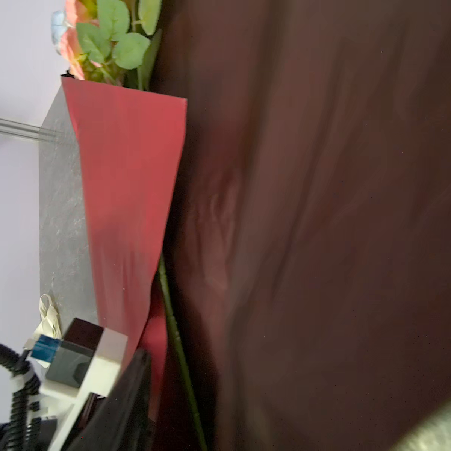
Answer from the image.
- Is the green stem at pixel (174, 337) less than 8 cm from where the fingers end? True or false?
- False.
